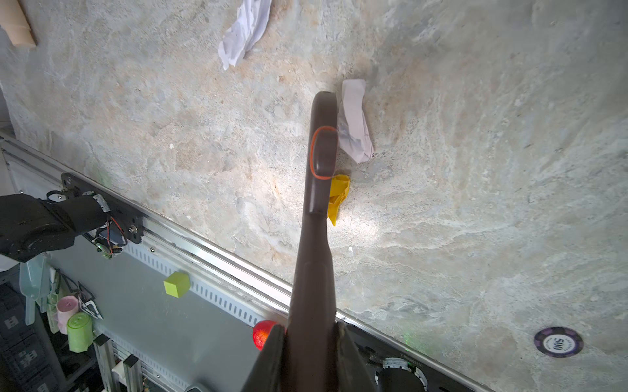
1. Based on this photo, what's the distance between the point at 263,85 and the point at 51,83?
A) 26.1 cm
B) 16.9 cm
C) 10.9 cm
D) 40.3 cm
D
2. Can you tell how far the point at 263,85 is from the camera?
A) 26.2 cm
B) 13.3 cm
A
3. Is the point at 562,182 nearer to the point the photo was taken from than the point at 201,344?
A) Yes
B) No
A
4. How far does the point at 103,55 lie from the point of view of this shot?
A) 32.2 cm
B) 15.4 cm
A
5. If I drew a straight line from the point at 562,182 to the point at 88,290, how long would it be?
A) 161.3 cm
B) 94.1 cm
B
